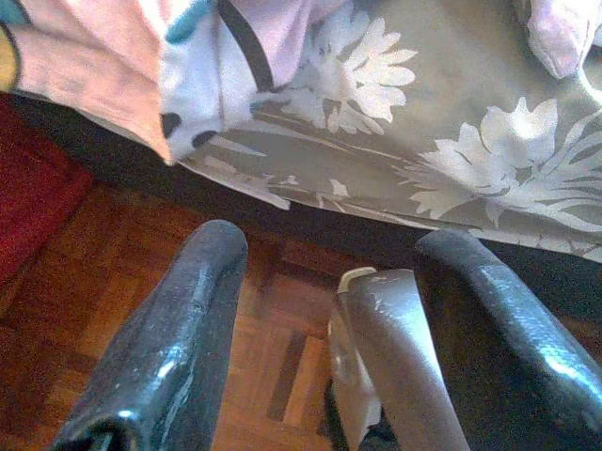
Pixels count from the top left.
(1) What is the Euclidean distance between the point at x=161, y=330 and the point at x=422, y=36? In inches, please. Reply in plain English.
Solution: The actual distance between the point at x=161, y=330 and the point at x=422, y=36 is close to 8.2 inches.
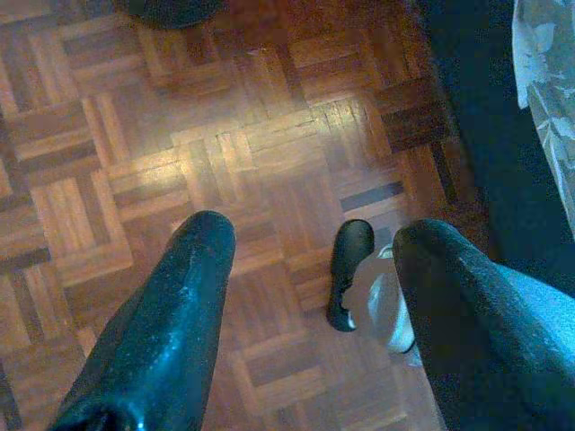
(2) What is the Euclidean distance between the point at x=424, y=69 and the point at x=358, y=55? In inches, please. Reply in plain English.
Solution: The actual distance between the point at x=424, y=69 and the point at x=358, y=55 is close to 5.0 inches.
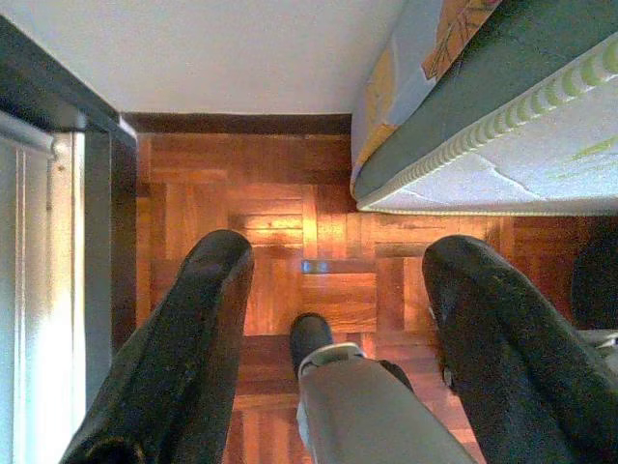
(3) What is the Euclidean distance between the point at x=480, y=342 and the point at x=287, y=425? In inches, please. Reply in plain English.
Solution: The actual distance between the point at x=480, y=342 and the point at x=287, y=425 is close to 25.4 inches.
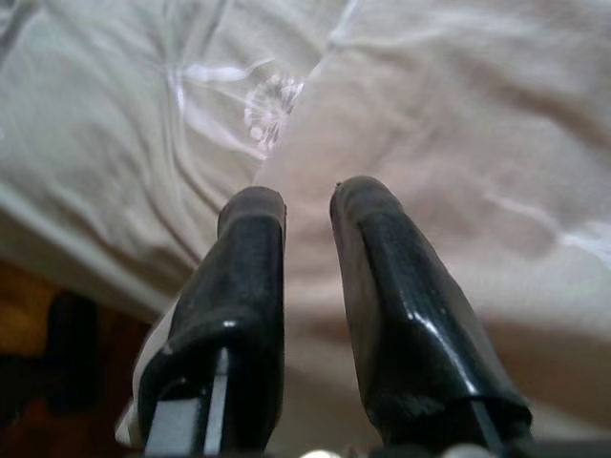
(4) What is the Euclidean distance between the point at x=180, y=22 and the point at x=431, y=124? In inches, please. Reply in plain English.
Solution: The actual distance between the point at x=180, y=22 and the point at x=431, y=124 is close to 9.3 inches.
